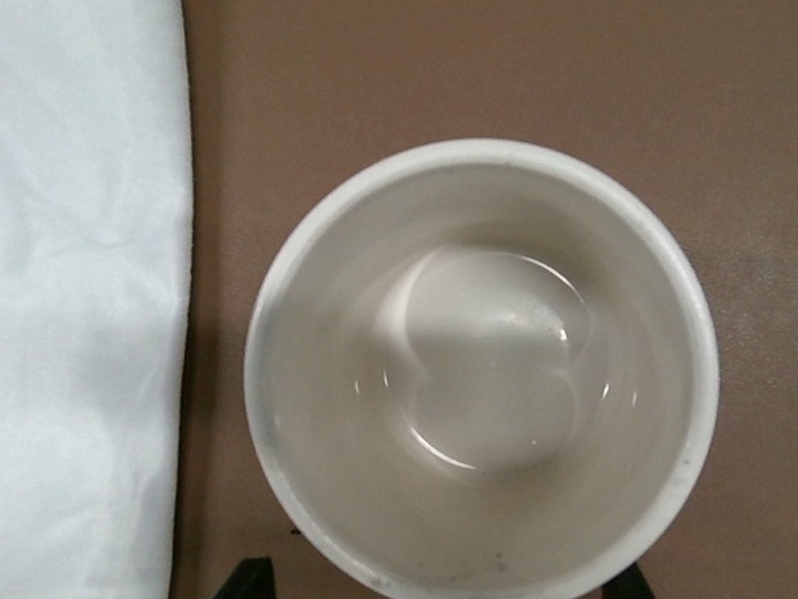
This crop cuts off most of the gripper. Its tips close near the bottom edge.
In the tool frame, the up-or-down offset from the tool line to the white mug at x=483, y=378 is 4.5cm up.
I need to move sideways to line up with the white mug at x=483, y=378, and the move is 1.2cm right.
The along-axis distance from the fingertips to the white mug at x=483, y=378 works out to 4.2cm.
